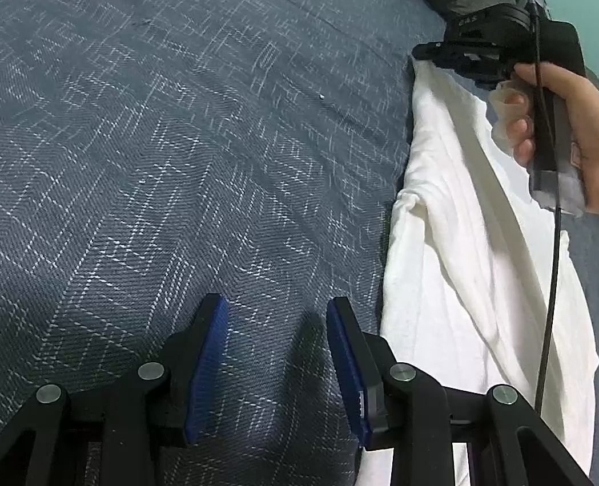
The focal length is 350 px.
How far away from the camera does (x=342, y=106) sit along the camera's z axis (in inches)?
9.09

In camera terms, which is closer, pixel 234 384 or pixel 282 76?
pixel 234 384

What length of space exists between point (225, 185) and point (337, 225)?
62 mm

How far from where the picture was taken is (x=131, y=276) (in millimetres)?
121

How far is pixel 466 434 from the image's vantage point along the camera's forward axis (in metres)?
0.07

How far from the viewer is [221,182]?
0.16 meters

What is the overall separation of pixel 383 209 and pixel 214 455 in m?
0.16

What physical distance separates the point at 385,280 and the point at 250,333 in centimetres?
8.4

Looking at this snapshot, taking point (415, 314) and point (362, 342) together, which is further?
point (415, 314)

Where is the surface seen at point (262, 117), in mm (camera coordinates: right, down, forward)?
(-20, -69, 186)

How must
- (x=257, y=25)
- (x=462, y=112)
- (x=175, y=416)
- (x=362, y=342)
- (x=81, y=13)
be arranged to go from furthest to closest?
(x=462, y=112) → (x=257, y=25) → (x=81, y=13) → (x=362, y=342) → (x=175, y=416)

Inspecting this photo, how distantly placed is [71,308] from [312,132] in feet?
0.52

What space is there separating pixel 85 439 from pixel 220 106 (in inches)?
6.38

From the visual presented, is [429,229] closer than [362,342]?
No

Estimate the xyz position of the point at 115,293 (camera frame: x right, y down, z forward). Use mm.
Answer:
(-66, 19, 116)

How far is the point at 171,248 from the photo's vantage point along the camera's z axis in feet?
0.44

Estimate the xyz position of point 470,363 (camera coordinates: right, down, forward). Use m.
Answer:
(0.108, 0.077, 0.197)

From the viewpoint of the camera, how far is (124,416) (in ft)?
0.21

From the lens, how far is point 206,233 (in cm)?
14.4

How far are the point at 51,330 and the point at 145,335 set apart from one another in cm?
3.5

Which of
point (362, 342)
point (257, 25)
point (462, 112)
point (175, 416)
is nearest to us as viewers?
point (175, 416)

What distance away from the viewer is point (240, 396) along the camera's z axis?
4.95 inches

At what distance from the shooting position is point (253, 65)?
0.20 metres
